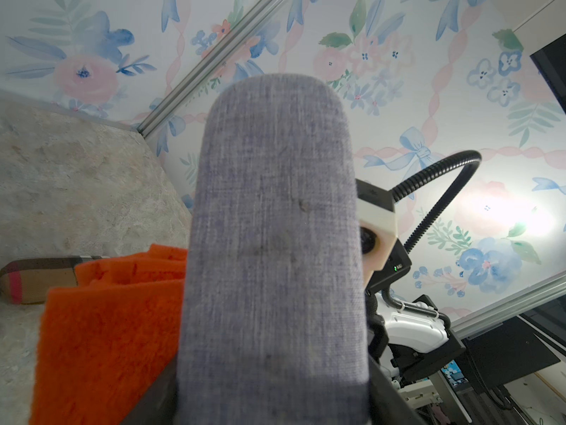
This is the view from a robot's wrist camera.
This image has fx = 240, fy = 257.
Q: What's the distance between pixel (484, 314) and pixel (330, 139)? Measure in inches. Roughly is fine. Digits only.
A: 34
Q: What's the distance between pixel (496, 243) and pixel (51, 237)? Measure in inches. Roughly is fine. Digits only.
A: 38
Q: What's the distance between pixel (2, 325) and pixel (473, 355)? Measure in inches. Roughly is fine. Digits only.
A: 42
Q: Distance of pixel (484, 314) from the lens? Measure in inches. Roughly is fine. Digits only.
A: 27
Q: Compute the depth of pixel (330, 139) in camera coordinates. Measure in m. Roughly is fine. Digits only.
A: 0.08
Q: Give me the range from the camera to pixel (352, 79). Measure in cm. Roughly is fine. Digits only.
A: 69
